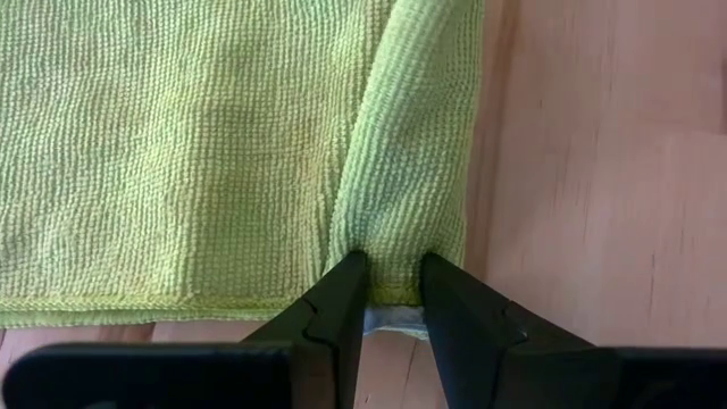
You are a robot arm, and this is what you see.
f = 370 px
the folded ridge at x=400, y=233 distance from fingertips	17 mm
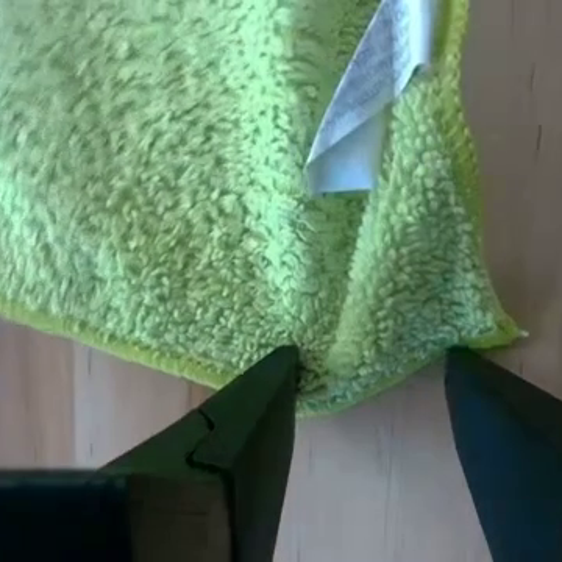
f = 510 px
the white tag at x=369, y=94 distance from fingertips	57 mm
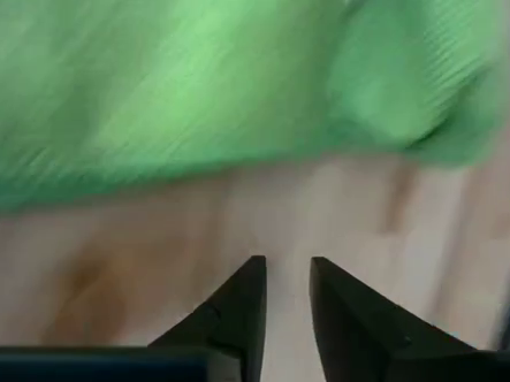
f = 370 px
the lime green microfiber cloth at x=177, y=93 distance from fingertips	59 mm
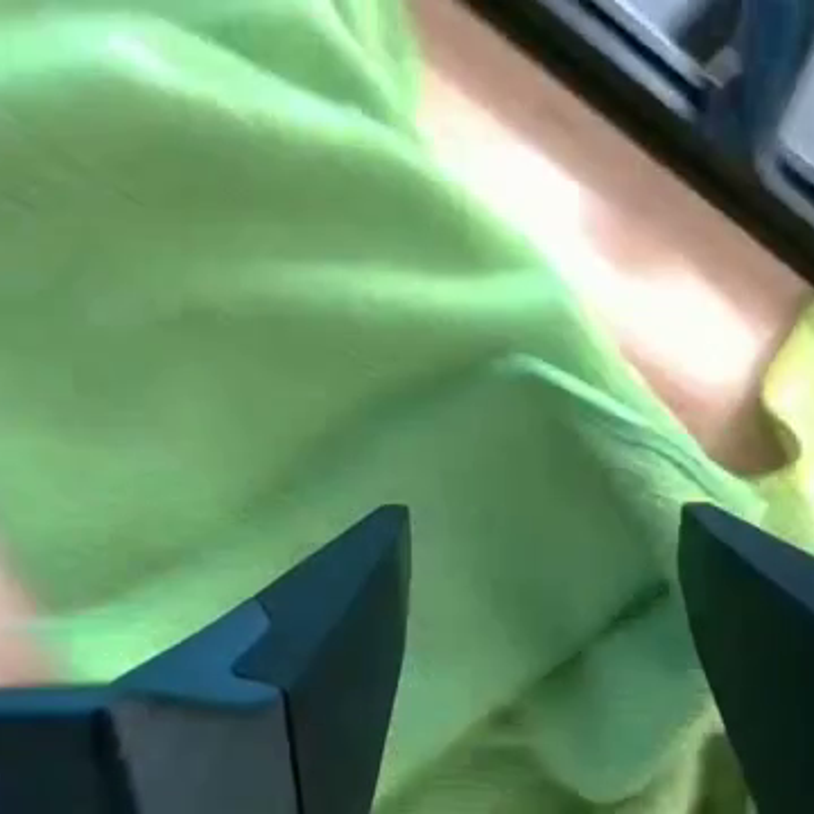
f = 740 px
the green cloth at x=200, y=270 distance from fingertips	108 mm
